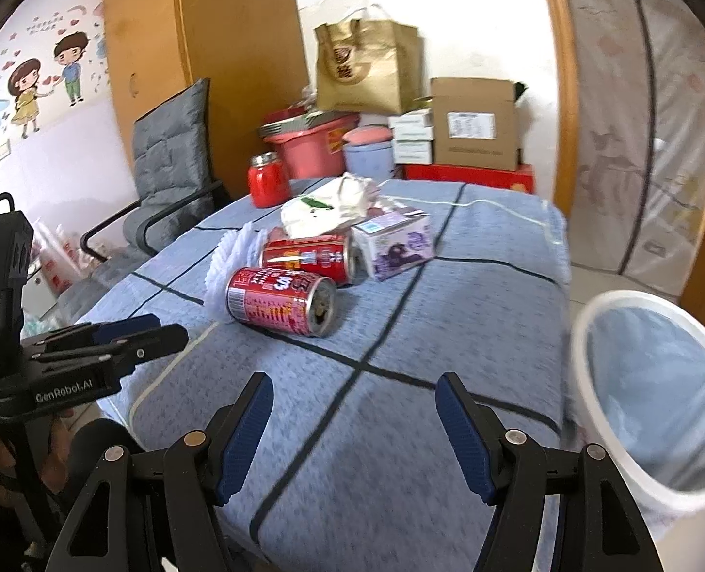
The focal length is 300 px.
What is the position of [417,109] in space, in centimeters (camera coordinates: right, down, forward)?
(19.5, -53.4, 77.4)

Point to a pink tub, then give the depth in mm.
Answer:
(316, 147), 885 mm

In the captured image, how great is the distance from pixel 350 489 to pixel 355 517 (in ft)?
0.06

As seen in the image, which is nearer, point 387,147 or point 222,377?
point 222,377

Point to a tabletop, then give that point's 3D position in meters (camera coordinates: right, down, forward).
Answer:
[476, 317], at (0.101, 0.025, 0.229)

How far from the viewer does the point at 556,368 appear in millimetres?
175

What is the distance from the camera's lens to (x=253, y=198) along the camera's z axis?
0.56 meters

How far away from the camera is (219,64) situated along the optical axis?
0.68 m

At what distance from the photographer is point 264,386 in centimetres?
10.5

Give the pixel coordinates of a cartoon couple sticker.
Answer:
(44, 85)

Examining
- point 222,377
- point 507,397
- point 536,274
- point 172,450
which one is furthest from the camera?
point 536,274

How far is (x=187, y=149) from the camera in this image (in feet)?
1.92

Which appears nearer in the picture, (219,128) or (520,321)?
(520,321)

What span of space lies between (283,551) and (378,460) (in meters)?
0.08

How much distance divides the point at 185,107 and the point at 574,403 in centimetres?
85.6

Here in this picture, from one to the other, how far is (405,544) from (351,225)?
0.27m

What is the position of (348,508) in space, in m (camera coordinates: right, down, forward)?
(-0.002, 0.116, 0.124)

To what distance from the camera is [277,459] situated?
6.03 inches

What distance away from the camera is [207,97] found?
57.4cm

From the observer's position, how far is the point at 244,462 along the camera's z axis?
0.250 ft
